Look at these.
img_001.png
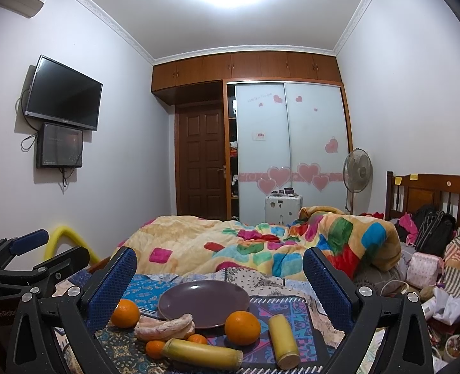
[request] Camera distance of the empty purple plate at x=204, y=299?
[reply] Approximately 393 mm
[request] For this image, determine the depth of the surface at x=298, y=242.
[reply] Approximately 998 mm
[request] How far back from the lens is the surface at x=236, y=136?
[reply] Approximately 2315 mm
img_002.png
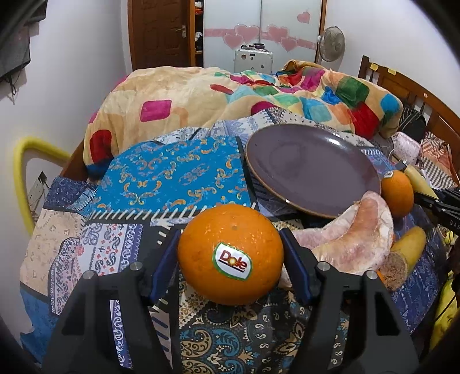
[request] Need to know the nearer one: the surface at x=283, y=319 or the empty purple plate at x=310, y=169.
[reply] The surface at x=283, y=319
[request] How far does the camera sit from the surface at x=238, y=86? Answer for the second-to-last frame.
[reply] Approximately 2246 mm
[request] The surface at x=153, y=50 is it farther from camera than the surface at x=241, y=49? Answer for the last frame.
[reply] Yep
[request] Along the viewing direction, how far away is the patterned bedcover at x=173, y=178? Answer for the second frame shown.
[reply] Approximately 208 mm
